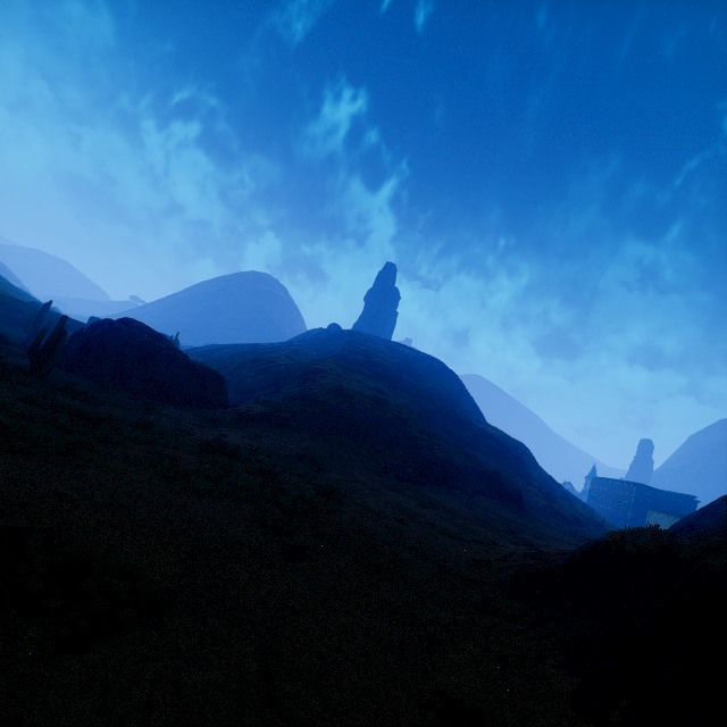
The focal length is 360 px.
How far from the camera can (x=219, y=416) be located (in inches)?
969

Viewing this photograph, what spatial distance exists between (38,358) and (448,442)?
37139 millimetres

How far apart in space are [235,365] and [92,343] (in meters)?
32.8

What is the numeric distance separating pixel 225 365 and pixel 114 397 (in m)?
42.0

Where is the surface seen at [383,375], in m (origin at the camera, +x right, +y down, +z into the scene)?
(3.29, 1.97, 60.19)

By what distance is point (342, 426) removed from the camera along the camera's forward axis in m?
29.6

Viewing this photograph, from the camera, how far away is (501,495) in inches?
1375

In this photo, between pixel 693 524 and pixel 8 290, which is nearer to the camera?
pixel 693 524

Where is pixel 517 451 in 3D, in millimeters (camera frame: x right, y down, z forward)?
(24427, 13971, 57688)

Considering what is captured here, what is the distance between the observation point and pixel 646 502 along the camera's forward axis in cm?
7406

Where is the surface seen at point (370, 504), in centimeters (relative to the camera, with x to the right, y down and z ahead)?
(29, 554, 1423)

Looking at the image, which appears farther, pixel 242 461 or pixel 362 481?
pixel 362 481

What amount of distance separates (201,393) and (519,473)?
45.1 m

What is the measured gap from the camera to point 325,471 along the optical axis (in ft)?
60.6

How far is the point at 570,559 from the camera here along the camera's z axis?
8.28m

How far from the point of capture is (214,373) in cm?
2722

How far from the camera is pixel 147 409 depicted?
17844 millimetres

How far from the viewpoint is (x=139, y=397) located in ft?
75.7

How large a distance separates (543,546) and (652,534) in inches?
539

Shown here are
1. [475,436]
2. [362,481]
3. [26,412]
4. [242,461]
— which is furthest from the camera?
[475,436]

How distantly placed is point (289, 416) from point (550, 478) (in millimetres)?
56258

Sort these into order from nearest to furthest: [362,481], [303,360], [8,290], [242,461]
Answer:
[242,461]
[362,481]
[303,360]
[8,290]

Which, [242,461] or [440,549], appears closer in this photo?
[440,549]
